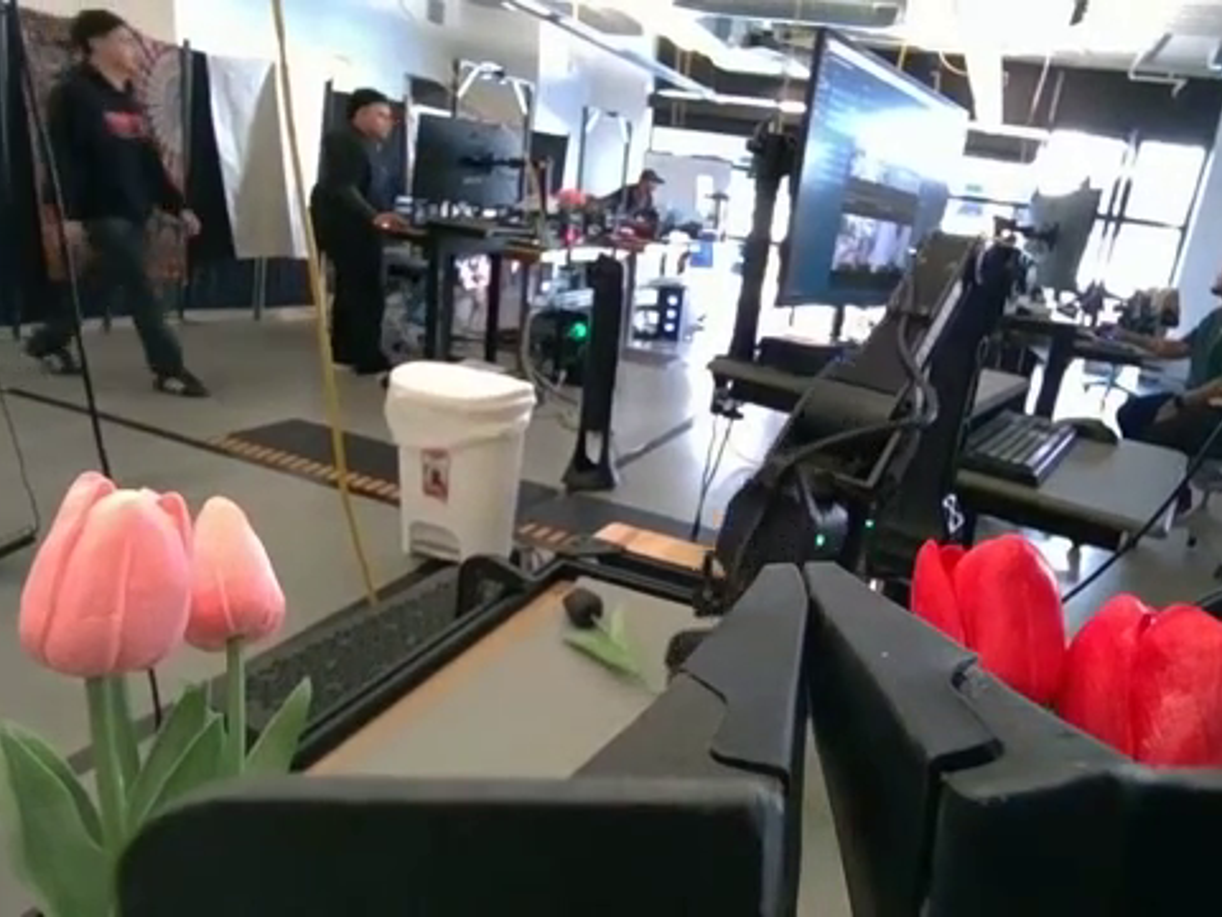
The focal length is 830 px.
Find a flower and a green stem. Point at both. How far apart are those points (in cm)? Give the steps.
Flower: pixel (110, 576), depth ≈ 19.3 cm
Green stem: pixel (235, 648), depth ≈ 25.1 cm
Difference across the image ≈ 3.0 cm
Depth difference = 25.1 − 19.3 = 5.8 cm
Straight-line distance = √(difference across the image² + depth difference²) = √(3.0² + 5.8²) = 6.5 cm
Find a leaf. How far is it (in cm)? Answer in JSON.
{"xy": [189, 717], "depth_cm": 23.3}
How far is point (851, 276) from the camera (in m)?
1.52
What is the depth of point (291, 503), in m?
2.99
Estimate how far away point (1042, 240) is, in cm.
353.6
